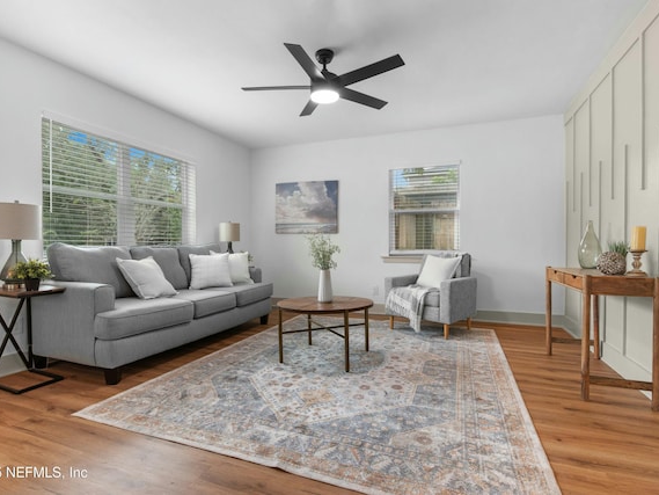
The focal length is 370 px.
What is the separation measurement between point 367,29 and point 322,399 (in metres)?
2.53

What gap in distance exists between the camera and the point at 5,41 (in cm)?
278

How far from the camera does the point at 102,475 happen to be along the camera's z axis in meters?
1.54

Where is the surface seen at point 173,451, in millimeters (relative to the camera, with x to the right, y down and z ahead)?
(-737, 961, 1727)

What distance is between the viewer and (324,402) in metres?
2.23

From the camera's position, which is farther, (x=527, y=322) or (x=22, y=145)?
(x=527, y=322)

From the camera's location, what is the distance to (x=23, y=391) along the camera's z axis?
2.41 metres

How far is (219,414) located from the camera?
2.08 metres

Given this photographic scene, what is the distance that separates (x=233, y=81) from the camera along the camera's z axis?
3443 mm

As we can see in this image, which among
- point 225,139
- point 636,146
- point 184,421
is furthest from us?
point 225,139

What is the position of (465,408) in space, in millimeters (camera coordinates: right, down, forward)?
(797, 947, 2151)

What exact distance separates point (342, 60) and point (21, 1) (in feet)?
7.18

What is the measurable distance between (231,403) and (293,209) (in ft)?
12.3

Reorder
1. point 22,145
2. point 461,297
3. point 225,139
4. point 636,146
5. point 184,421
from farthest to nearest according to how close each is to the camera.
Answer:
point 225,139, point 461,297, point 22,145, point 636,146, point 184,421

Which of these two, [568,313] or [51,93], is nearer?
[51,93]

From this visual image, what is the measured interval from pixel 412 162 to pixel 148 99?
329cm

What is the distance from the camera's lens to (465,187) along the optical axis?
187 inches

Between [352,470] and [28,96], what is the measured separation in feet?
11.8

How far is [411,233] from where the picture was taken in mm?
5057

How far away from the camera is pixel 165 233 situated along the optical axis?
4.43 meters

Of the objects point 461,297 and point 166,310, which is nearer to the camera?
point 166,310

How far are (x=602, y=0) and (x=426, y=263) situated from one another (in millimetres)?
2820

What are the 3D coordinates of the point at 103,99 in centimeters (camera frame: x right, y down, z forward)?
(-218, -143, 353)
